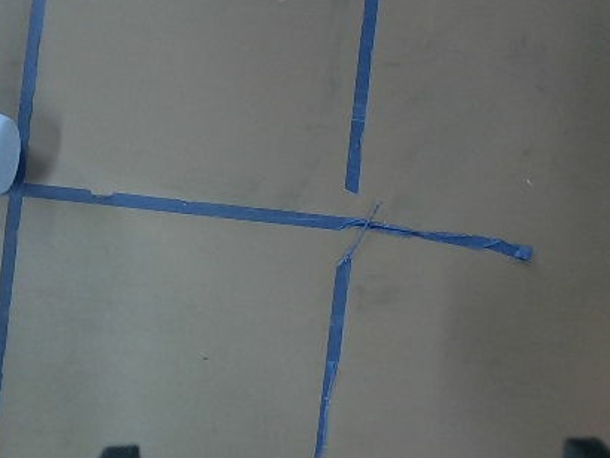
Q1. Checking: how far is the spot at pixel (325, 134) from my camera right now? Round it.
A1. 0.50 meters

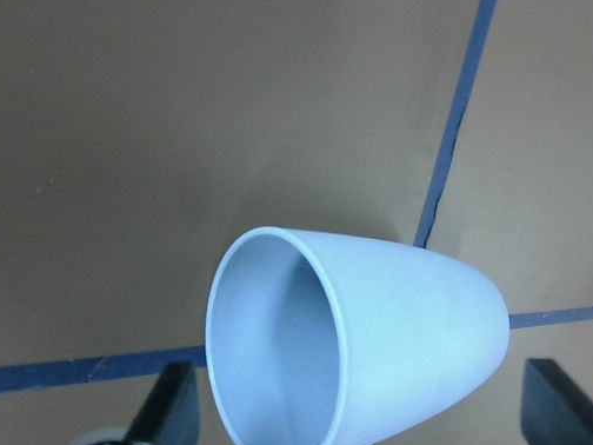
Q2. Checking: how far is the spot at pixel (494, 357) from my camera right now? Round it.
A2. 0.21 meters

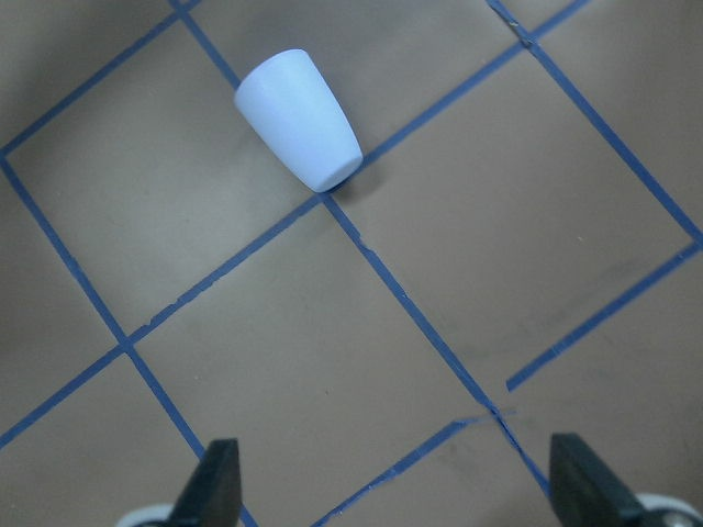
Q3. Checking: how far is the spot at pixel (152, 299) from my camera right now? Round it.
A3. 0.49 meters

